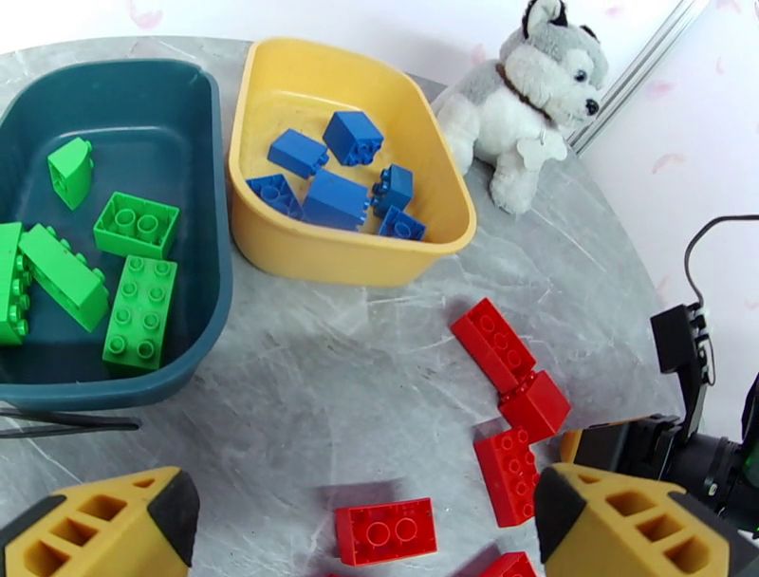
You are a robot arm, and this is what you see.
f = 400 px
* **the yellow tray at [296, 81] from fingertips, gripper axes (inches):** left by 2.8, up by 4.5, forward by 13.5
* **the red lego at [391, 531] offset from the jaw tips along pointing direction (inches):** 1.7
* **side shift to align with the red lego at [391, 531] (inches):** right by 0.3
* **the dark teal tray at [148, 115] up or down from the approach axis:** up
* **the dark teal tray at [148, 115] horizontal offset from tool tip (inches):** left by 6.9
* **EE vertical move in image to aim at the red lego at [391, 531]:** down
